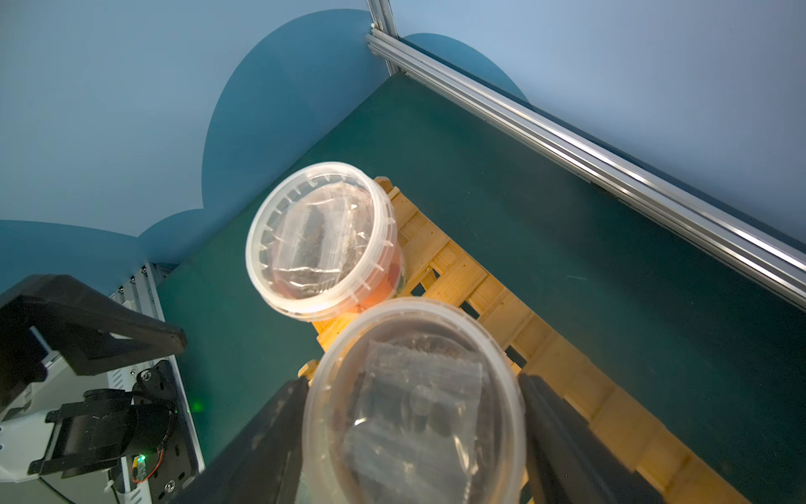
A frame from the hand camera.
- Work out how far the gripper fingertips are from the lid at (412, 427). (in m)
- 0.010 m
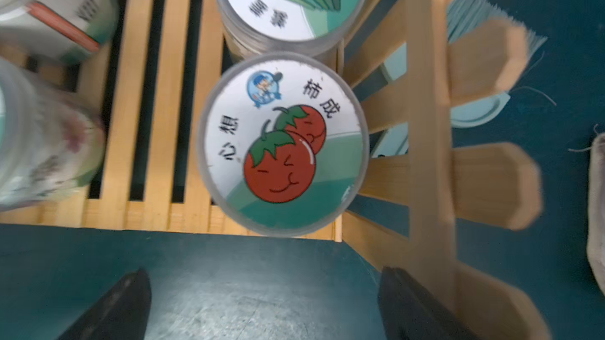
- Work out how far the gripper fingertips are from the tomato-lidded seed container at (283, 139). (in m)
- 0.063 m
